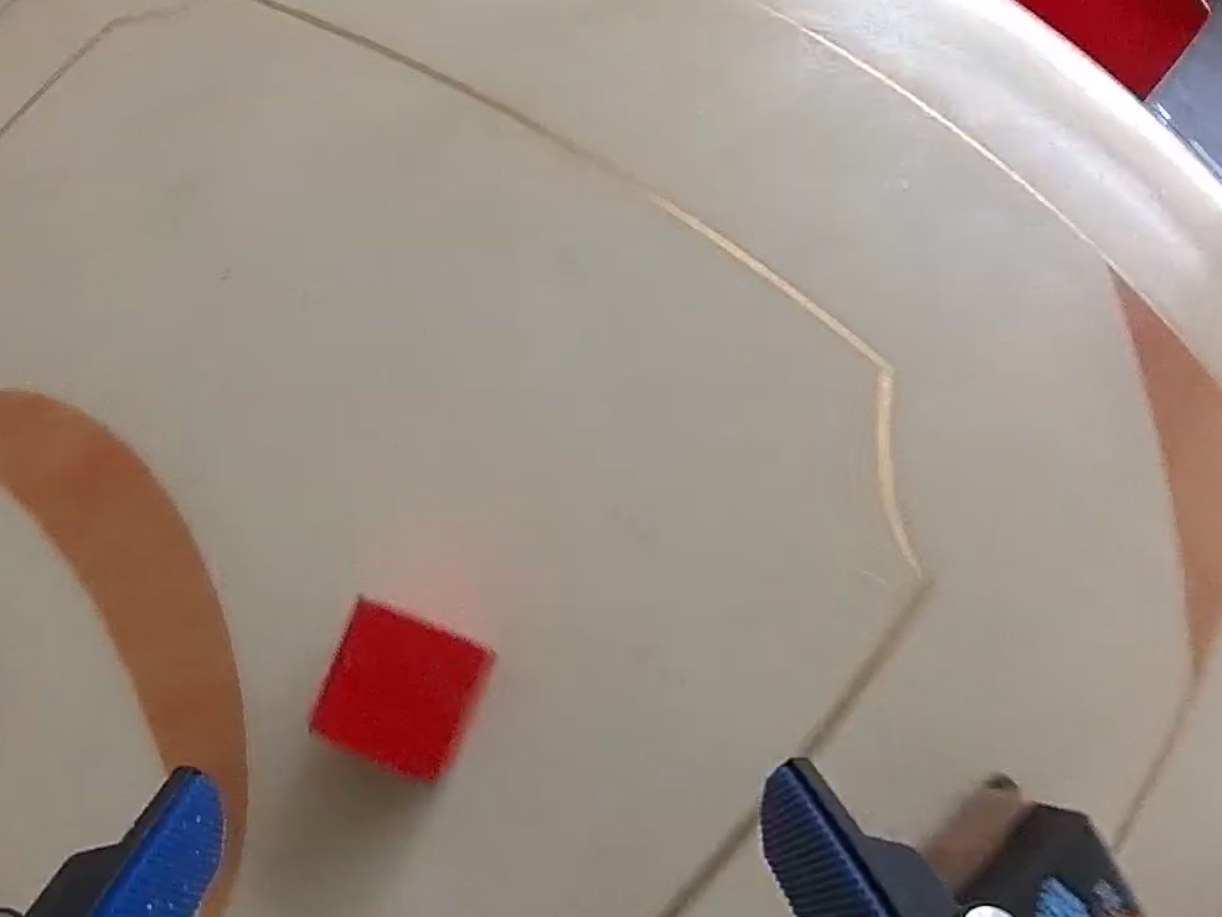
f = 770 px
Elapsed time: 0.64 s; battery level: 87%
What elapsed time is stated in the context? 0.64 s
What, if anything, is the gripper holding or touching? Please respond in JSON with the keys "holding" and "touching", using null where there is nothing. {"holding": null, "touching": null}
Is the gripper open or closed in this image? The gripper is open.
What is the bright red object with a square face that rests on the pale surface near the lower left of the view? It is a red cube.
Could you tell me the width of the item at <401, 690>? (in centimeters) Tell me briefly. In reality, the item at <401, 690> is 3.0 cm wide.
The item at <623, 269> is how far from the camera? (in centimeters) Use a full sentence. The distance from the camera to the item at <623, 269> comes out to 18.8 cm.
